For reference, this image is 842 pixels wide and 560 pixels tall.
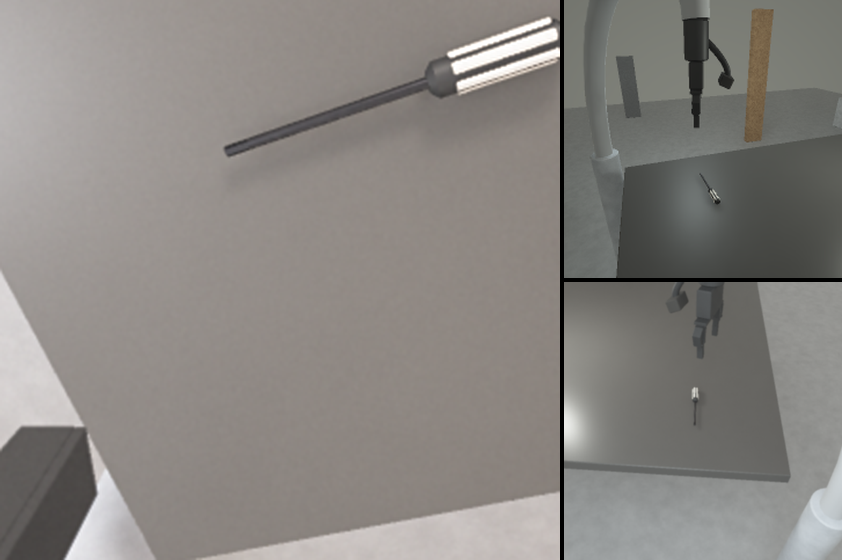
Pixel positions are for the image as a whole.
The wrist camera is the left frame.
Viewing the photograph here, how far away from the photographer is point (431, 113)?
0.258 metres

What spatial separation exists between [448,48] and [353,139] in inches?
1.99

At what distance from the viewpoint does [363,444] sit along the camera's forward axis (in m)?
0.326

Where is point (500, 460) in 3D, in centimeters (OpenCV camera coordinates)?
(11.2, 9.2, 32.0)

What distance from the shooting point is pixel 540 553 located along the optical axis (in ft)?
4.359

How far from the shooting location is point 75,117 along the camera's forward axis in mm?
276

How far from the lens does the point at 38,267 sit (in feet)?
1.005

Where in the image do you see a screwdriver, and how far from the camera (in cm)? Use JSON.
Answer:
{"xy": [446, 75], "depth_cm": 23.7}

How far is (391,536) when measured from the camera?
1353 millimetres

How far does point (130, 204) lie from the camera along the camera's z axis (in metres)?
0.289

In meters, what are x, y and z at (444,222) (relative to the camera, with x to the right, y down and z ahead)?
(0.071, -0.025, 0.275)

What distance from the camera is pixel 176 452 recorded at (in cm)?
34.1
